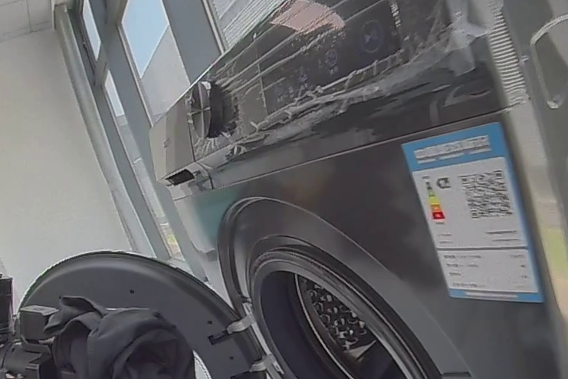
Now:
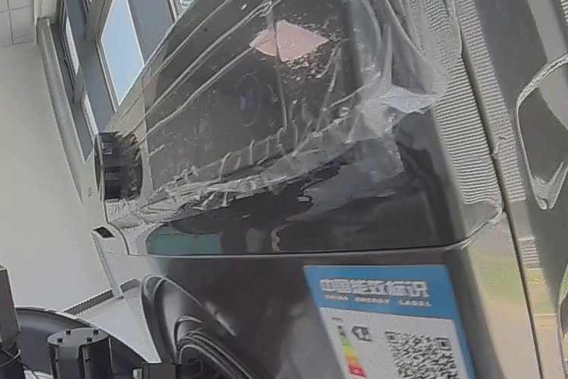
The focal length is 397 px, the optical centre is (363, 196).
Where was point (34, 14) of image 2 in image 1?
[52, 1]
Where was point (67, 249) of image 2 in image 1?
[99, 223]
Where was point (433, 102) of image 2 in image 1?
[488, 32]
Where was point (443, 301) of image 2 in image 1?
[498, 145]
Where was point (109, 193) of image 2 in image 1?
[211, 130]
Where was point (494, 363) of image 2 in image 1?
[529, 191]
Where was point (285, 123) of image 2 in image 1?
[403, 46]
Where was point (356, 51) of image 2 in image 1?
[450, 4]
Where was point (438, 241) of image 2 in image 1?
[494, 108]
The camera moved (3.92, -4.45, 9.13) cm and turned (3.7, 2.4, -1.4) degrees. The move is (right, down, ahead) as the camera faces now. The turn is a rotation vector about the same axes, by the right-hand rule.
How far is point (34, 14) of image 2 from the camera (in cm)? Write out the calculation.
In image 1: (52, 1)
Lens distortion: too large to triangulate
Depth ≈ 320.9 cm
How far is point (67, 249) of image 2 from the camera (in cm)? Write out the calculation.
In image 1: (99, 223)
Lens distortion: too large to triangulate
Depth ≈ 352.9 cm
